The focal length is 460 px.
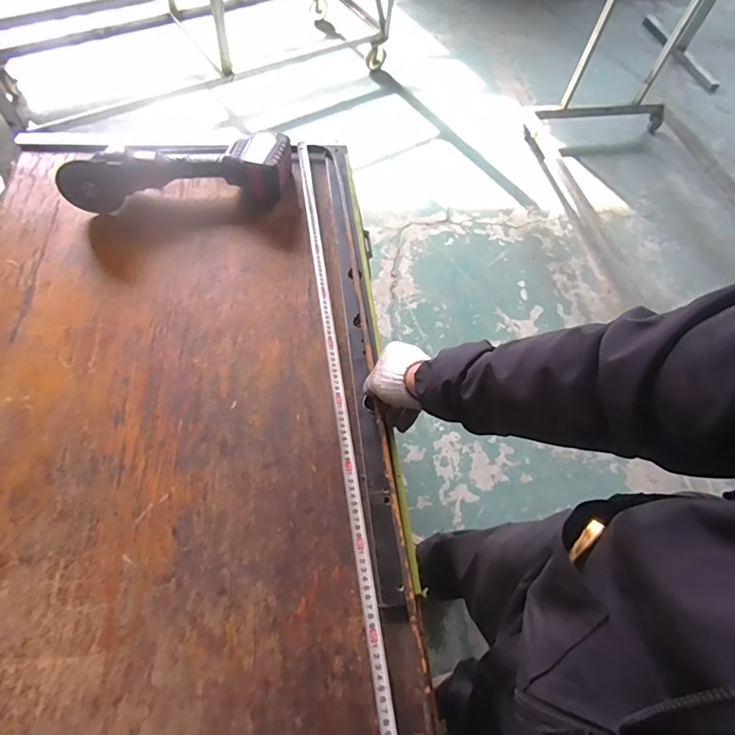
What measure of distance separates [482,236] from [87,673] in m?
1.892

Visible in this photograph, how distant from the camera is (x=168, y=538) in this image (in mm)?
579

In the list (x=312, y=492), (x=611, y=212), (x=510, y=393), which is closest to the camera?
(x=510, y=393)

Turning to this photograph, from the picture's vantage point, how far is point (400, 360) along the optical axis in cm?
61.4

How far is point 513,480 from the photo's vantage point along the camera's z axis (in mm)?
1434

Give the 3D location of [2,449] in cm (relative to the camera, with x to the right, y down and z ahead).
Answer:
(-48.9, 11.0, 61.6)

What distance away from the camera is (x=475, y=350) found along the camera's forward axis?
0.517m

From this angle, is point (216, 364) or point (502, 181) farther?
point (502, 181)

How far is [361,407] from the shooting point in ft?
2.215

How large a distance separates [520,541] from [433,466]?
32.44 inches

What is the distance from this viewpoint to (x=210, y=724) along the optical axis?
0.490 metres

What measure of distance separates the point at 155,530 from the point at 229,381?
0.745ft

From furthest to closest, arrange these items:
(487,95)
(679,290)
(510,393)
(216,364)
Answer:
1. (487,95)
2. (679,290)
3. (216,364)
4. (510,393)

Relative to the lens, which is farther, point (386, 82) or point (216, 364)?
point (386, 82)

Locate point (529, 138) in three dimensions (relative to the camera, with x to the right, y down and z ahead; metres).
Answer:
(0.789, -1.117, 2.241)

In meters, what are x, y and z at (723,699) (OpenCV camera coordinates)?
(0.137, 0.127, 0.176)

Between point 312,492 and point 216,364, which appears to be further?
point 216,364

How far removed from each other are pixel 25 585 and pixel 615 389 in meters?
0.660

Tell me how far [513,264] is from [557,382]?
161.4cm

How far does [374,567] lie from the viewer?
1.851 ft

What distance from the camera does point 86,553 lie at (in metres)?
0.561

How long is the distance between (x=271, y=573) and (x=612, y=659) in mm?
401

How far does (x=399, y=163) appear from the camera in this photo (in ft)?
6.978
